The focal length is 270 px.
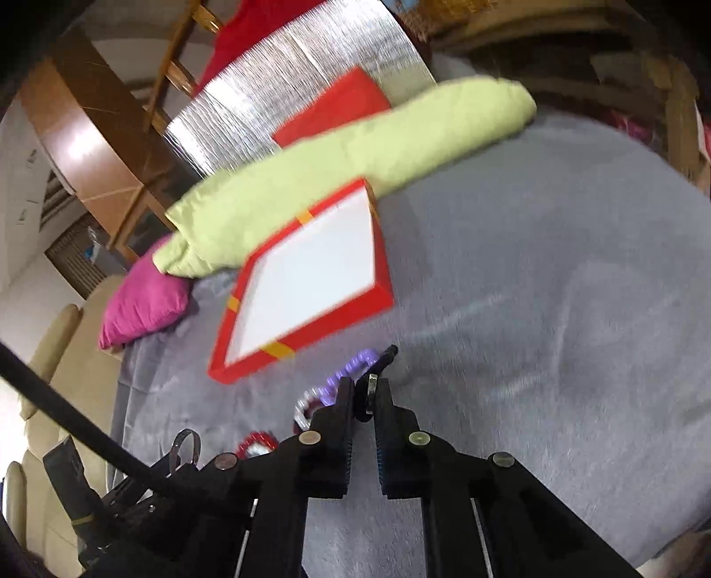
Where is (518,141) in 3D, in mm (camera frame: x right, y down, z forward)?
(242, -262, 304)

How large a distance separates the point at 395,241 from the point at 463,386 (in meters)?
0.19

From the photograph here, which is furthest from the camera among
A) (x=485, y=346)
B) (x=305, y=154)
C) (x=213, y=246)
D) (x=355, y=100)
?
(x=355, y=100)

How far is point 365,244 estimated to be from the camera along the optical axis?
31.2 centimetres

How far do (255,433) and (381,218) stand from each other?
0.986ft

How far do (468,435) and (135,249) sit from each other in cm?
137.6

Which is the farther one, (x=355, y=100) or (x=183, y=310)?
(x=355, y=100)

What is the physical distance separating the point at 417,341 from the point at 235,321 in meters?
0.31

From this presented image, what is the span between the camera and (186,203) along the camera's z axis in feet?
1.75

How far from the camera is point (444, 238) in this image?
0.26 metres

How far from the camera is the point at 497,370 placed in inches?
5.98

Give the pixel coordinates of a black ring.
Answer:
[385,358]

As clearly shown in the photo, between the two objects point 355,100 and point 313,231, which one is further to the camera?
point 355,100

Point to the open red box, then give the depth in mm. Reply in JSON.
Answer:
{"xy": [307, 329], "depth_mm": 249}

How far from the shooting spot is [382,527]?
13.0cm

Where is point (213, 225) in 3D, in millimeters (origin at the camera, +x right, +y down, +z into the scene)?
(-291, -173, 465)

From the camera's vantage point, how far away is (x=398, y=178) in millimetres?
380

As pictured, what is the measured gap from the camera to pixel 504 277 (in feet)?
0.62

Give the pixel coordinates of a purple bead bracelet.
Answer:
(351,369)

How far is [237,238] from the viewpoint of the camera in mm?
473
